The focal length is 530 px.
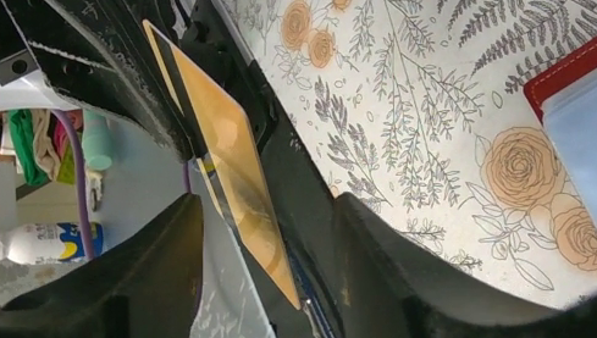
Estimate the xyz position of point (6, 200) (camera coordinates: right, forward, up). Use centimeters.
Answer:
(-131.1, 230.5, -14.3)

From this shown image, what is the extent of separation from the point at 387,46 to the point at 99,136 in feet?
1.866

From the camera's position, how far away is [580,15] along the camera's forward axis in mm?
230

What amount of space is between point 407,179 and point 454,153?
0.037 metres

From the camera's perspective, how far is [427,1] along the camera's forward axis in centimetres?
29.8

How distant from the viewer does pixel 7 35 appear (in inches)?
7.79

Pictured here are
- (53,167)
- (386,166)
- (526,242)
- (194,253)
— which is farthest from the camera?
(53,167)

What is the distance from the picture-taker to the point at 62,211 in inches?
97.35

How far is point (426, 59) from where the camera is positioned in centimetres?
30.0

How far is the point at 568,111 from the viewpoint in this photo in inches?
8.60

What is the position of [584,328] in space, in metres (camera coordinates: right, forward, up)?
(0.018, 0.034, -0.010)

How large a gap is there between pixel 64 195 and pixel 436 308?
2.704 meters

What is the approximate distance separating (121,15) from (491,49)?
0.187 meters

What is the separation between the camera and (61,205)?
2.491 meters

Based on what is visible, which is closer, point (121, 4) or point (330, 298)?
point (121, 4)

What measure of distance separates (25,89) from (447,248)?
321 mm

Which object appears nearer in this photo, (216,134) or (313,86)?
(216,134)

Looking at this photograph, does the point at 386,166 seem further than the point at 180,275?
Yes

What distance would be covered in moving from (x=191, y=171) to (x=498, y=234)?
358 millimetres

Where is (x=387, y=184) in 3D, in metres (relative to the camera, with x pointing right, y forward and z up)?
(0.053, 0.325, -0.009)

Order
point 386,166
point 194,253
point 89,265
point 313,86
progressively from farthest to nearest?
point 313,86
point 386,166
point 194,253
point 89,265

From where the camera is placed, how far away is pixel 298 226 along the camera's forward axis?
1.296 ft

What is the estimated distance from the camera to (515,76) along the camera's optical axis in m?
0.255
